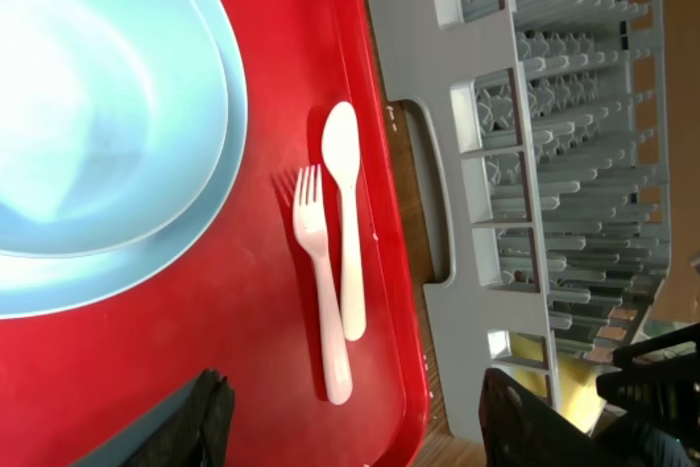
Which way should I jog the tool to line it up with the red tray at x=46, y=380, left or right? left
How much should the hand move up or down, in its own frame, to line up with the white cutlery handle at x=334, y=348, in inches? 4.5 down
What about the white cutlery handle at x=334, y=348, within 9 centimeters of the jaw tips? No.
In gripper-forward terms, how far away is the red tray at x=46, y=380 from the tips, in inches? 2.4
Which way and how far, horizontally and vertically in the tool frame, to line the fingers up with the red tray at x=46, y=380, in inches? 5.1 left and 2.3 down
